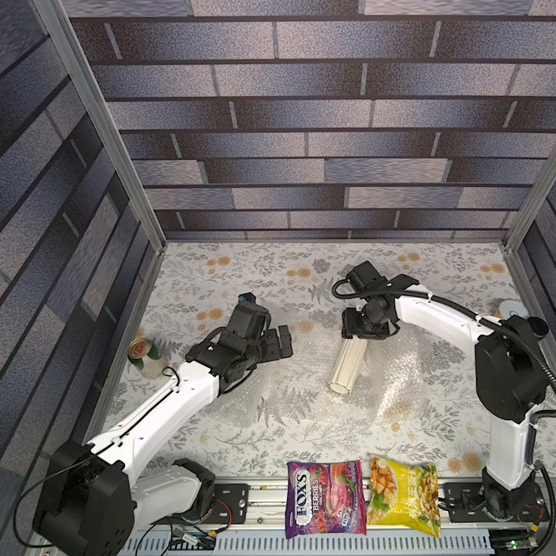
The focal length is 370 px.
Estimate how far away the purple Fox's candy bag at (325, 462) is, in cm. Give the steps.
Edge pixels: (287, 462), (363, 461)
Real span ≈ 16.5 cm
Span in the image = √((363 − 287)² + (462 − 461)²) = 76 px
Distance = focal length × real span / span in the image = 370 × 16.5 / 76 = 80.3 cm
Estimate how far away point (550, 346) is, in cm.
104.3
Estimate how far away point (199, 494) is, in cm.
64.8
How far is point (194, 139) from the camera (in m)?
1.00
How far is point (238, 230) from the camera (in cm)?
124.3
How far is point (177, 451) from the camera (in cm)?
82.7
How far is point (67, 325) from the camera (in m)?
0.82
